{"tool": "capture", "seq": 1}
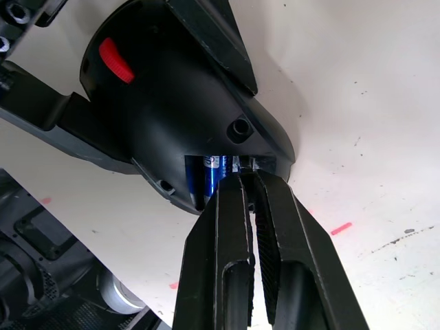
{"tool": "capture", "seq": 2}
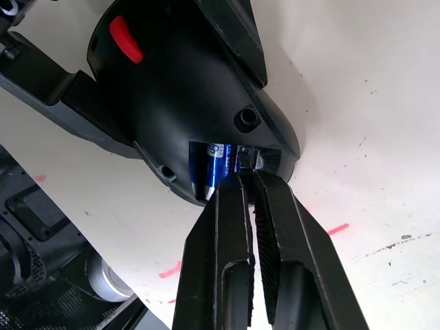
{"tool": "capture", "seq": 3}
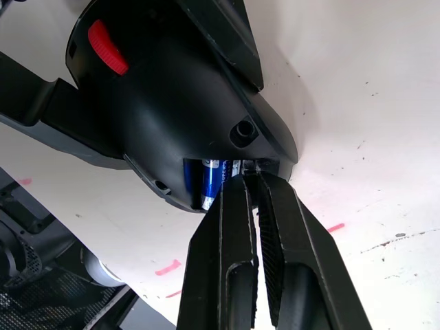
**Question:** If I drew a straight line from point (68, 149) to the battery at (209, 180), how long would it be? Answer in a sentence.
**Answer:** Between point (68, 149) and the battery at (209, 180), the distance is 2.2 inches.

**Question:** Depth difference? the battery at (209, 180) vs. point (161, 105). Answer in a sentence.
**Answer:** The camera's distance to the battery at (209, 180) is greater than its distance to point (161, 105) by 0.9 inches.

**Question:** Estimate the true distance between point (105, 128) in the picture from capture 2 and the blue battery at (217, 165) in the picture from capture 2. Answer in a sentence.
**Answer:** A string stretched from point (105, 128) in the picture from capture 2 to the blue battery at (217, 165) in the picture from capture 2 would measure 1.9 inches.

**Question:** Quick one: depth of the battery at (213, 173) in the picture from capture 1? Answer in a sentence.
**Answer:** The battery at (213, 173) in the picture from capture 1 is at a depth of 4.7 inches.

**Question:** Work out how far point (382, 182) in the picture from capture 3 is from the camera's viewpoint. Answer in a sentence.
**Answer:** In camera coordinates, point (382, 182) in the picture from capture 3 has a depth of 5.1 inches.

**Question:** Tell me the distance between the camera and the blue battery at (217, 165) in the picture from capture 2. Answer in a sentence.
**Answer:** The photo places the blue battery at (217, 165) in the picture from capture 2 at a depth of 4.8 inches.

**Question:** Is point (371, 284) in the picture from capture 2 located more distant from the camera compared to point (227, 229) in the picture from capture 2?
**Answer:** yes

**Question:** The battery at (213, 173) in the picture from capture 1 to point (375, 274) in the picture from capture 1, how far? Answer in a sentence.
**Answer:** The actual distance between the battery at (213, 173) in the picture from capture 1 and point (375, 274) in the picture from capture 1 is close to 4.4 inches.

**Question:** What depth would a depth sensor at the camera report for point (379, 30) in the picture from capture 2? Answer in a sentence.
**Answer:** The distance between the camera and point (379, 30) in the picture from capture 2 comes out to 4.4 inches.

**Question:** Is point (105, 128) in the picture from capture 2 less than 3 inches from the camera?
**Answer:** no

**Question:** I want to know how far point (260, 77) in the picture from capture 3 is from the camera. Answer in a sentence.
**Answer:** From the lens, point (260, 77) in the picture from capture 3 is about 4.0 inches away.

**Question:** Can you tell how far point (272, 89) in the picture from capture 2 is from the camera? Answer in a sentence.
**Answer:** Looking through the camera, point (272, 89) in the picture from capture 2 is about 5.0 inches away.

